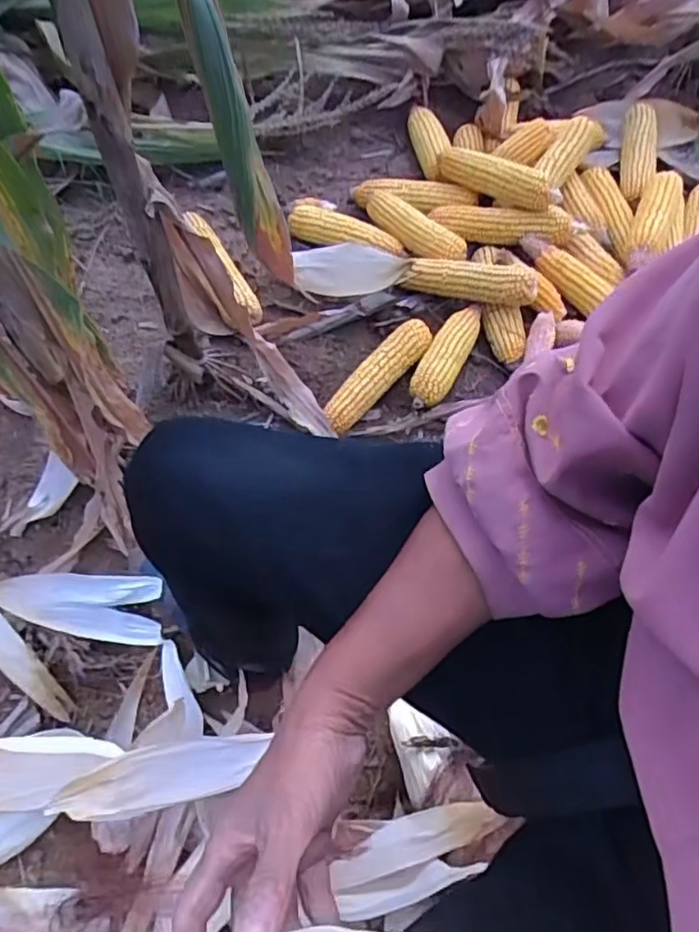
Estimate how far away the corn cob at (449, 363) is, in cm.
94.0
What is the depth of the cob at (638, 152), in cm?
110.6
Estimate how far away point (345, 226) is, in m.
1.017
